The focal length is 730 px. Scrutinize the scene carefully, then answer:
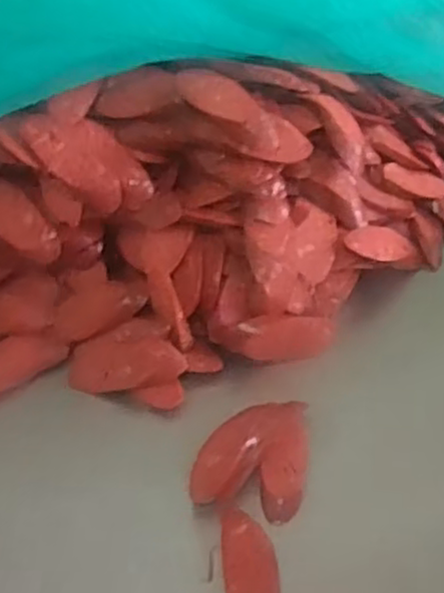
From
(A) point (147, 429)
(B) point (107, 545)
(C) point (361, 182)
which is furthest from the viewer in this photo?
(C) point (361, 182)

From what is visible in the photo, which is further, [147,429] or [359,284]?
[359,284]

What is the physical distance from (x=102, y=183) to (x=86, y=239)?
53 millimetres

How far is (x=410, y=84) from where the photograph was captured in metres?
0.698

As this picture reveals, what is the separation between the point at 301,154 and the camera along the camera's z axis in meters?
0.613

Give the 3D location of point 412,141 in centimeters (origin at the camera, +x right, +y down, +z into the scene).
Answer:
(19.4, -15.8, 73.0)

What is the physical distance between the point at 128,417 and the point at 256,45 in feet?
1.145

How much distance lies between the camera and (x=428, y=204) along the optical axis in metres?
0.707

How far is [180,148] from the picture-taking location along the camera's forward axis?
2.070 feet

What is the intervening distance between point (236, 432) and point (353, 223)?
22.6 cm

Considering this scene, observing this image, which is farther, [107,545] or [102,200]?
[102,200]

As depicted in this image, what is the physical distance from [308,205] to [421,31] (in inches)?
9.15

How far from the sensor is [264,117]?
1.977 feet

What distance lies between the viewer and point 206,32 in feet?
2.145

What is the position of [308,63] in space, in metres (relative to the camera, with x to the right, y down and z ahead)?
(0.079, -0.214, 0.661)

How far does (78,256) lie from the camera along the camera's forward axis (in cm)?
63.7

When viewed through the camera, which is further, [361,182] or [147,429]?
[361,182]

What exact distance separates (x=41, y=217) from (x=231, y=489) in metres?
0.284

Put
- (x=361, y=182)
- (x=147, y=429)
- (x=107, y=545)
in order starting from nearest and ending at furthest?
1. (x=107, y=545)
2. (x=147, y=429)
3. (x=361, y=182)

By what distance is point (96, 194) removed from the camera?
61.3 centimetres

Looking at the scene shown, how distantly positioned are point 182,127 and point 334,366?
0.243m

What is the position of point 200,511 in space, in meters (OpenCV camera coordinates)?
(-0.015, 0.159, 0.538)

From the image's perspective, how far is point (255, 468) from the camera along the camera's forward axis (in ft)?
1.776
